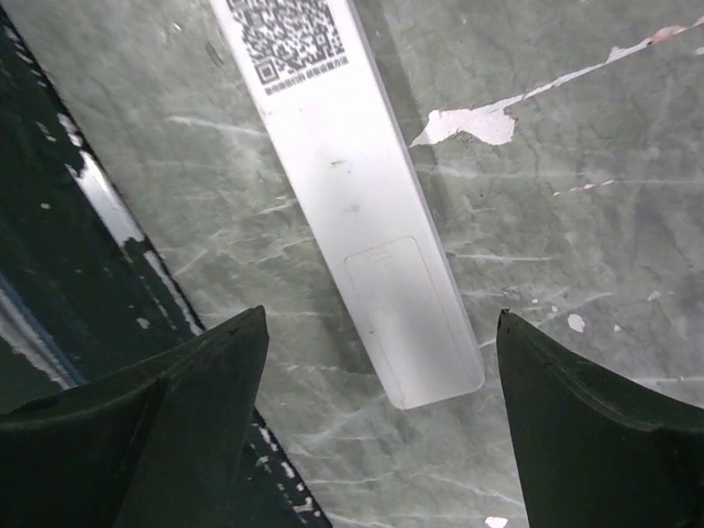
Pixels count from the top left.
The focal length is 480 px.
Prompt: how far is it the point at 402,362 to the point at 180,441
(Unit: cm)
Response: ~8.4 cm

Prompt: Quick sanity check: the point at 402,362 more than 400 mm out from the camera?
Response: no

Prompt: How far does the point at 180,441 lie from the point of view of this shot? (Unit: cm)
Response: ~9.6 cm

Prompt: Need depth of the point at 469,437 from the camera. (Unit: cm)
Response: ~19.7 cm

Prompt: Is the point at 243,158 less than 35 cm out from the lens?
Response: yes

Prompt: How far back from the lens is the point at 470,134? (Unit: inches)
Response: ~6.0 in

